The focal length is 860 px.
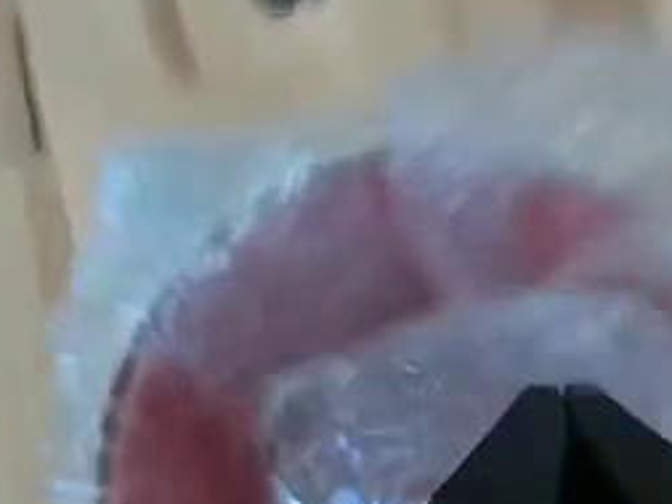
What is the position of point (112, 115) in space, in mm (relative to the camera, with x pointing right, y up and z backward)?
(-59, 37, -250)

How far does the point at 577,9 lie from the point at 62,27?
0.484ft

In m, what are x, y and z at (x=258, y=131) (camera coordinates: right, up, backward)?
(-0.020, 0.033, -0.242)

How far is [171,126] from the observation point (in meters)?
0.246

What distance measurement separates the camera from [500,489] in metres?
0.071

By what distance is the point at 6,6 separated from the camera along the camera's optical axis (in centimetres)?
26.7

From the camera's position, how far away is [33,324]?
230mm

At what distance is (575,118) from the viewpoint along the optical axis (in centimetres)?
22.9

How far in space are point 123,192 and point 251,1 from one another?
67 millimetres

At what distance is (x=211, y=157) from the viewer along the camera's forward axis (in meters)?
0.240

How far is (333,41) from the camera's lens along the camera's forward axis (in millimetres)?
249

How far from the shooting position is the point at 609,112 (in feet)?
0.750
